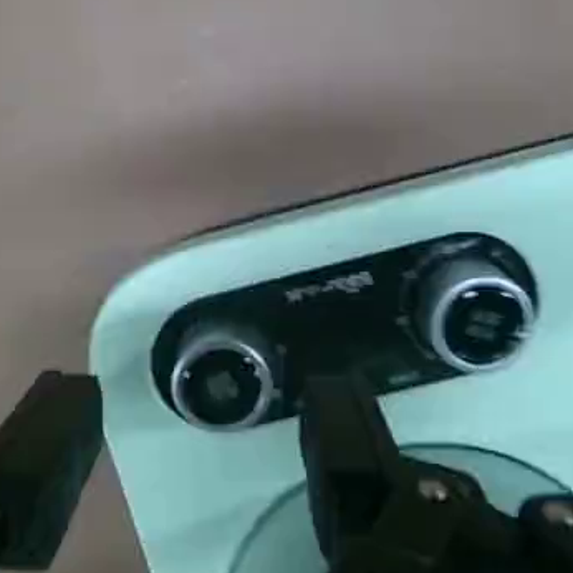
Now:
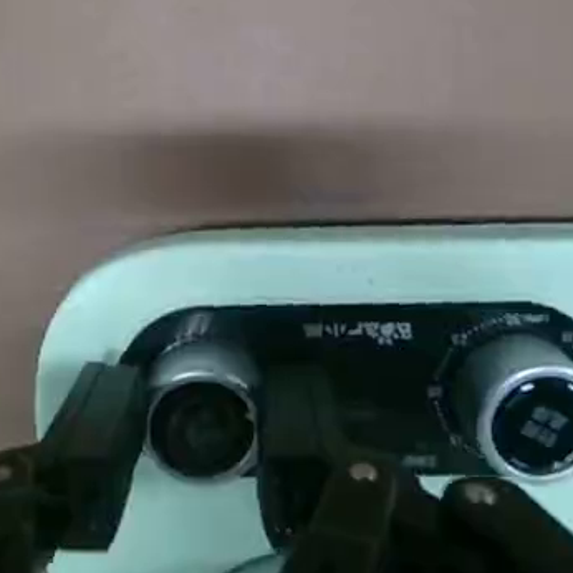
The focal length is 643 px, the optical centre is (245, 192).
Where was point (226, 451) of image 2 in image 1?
[243, 402]
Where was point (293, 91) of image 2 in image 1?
[244, 107]
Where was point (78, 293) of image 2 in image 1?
[106, 313]
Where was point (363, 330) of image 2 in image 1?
[333, 285]
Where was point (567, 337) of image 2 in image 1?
[495, 252]
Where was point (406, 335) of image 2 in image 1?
[368, 281]
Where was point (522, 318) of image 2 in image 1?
[456, 246]
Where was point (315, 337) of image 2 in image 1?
[296, 299]
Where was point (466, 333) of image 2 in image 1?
[414, 268]
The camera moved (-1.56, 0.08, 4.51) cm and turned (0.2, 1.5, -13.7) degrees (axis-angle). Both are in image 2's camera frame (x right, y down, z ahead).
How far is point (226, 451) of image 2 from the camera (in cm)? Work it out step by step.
Match in image 1: (243, 402)
Lens distortion: small
Without the rotation = (243, 402) rotated by (-0.2, -1.5, 13.7) degrees = (176, 396)
Parallax in y = 396 - 451 = -55 px
Pixels from centre = 396 - 192 = 204 px
Depth = (focal length * move down - pixels from centre * move ahead) / parallax = (643 * 0.08 - 204 * 4.51) / (-55) = (51.44 - 920.04) / (-55) = -868.6 / (-55) = 15.8 cm
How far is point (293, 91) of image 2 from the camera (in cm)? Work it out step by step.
Match in image 1: (244, 107)
Lens distortion: small
Without the rotation = (244, 107) rotated by (-0.2, -1.5, 13.7) degrees = (247, 109)
Parallax in x = 247 - 293 = -46 px
Pixels from centre = 247 - 245 = 2 px
Depth = (focal length * move right - pixels from centre * move ahead) / parallax = (643 * (-1.56) - 2 * 4.51) / (-46) = (-1003.08 - 9.02) / (-46) = -1012.1 / (-46) = 22.0 cm
